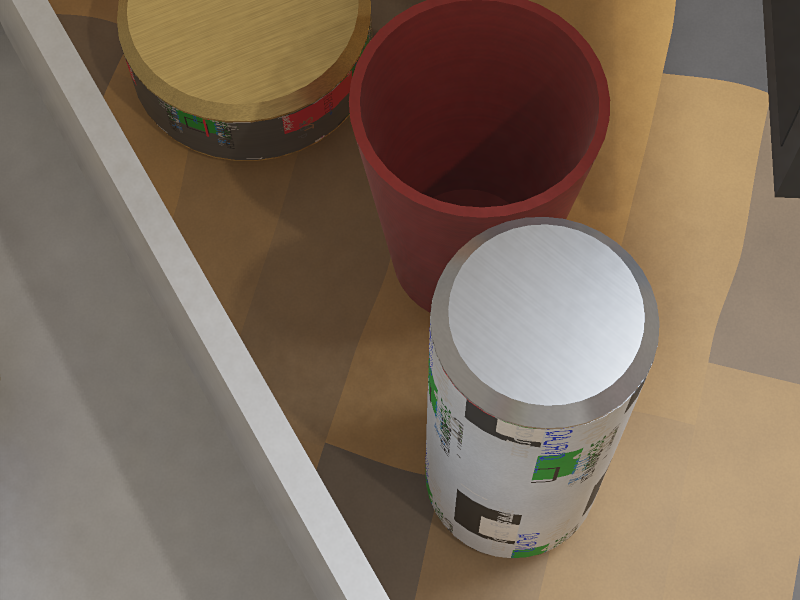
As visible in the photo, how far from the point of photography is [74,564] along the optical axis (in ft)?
1.47

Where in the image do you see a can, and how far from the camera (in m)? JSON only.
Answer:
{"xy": [532, 380], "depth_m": 0.332}

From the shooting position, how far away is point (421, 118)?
1.491ft

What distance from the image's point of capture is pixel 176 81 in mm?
478

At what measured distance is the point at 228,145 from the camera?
1.615 ft

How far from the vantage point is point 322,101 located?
0.48m

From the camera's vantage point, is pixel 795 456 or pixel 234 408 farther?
pixel 795 456

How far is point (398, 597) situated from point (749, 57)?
0.747ft

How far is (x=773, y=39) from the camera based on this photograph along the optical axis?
39.6 centimetres

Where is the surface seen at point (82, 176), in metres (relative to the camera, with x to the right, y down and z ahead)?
(-0.108, -0.042, 0.501)

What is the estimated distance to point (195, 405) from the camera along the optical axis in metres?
0.47

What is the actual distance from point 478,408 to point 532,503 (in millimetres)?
64

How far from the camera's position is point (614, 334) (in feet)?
1.10

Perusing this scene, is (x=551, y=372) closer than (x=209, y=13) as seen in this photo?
Yes

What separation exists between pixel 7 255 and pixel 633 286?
0.24 m

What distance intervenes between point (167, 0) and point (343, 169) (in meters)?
0.08

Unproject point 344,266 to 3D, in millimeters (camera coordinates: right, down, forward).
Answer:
(-18, -11, 491)

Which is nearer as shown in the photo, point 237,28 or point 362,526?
point 362,526
